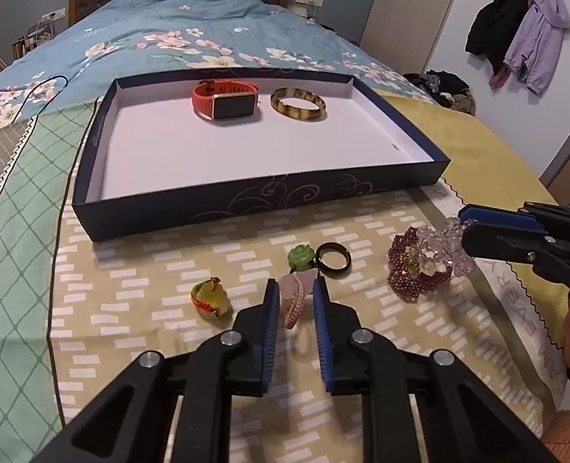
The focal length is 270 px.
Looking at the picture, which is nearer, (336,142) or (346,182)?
(346,182)

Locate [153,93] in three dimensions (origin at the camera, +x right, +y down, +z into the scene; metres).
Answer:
(-0.140, -0.142, 0.230)

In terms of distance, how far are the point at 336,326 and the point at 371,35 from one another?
2.753 metres

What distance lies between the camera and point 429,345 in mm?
132

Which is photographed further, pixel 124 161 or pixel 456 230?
pixel 124 161

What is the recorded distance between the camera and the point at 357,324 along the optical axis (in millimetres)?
91

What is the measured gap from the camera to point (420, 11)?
135.0 cm

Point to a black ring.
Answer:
[334,259]

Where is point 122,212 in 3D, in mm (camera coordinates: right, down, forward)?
(-87, -9, 125)

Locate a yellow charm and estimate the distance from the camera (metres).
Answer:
(210, 304), 0.119 metres

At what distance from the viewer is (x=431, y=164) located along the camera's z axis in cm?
20.3

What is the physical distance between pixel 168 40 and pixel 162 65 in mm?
206

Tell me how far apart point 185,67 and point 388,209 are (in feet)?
1.488

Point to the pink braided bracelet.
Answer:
[295,307]

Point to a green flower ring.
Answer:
(300, 257)

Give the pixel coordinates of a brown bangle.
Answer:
(299, 104)

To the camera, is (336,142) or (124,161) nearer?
(124,161)

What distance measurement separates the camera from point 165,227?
0.486 feet

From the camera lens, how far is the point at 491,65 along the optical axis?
1044 mm

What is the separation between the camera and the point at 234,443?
8.8 centimetres

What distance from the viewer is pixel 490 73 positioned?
3.511 feet

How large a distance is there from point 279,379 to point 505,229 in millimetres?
131

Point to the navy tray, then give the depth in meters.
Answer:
(249, 202), 0.158 meters
